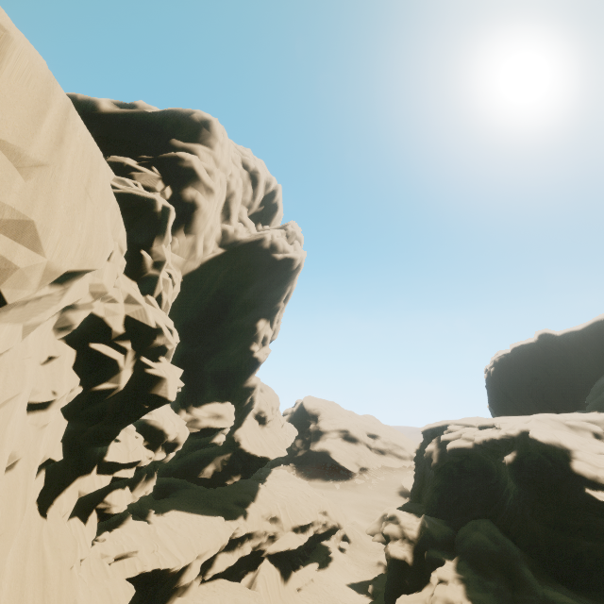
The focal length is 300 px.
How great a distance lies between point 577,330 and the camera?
1624 inches

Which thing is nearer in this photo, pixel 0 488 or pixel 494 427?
pixel 0 488

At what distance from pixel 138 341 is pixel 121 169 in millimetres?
11414

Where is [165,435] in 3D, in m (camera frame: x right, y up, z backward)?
(-9.90, -9.69, -21.92)

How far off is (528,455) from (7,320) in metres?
33.6

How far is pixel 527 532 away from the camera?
2520 cm

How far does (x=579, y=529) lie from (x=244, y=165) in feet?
135

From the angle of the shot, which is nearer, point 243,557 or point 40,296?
point 40,296

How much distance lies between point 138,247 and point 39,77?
8589 mm

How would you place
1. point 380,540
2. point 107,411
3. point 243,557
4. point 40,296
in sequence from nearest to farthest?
point 40,296, point 107,411, point 243,557, point 380,540

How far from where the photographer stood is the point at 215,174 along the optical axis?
2408 centimetres

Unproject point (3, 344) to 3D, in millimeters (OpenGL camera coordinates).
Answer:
(-5896, -848, -5961)

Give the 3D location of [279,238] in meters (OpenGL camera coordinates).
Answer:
(-2.41, 6.91, -32.75)

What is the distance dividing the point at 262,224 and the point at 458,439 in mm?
34648

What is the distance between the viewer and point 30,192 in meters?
5.29

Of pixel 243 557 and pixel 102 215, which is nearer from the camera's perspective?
pixel 102 215

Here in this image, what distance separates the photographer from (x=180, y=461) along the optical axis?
112 ft

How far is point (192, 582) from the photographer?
2400 cm

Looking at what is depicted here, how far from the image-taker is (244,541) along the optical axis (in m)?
31.9

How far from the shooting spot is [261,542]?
33.8 meters

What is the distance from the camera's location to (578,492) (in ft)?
69.3

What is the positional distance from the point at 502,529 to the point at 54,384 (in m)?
36.1

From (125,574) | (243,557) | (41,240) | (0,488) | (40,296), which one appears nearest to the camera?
(41,240)
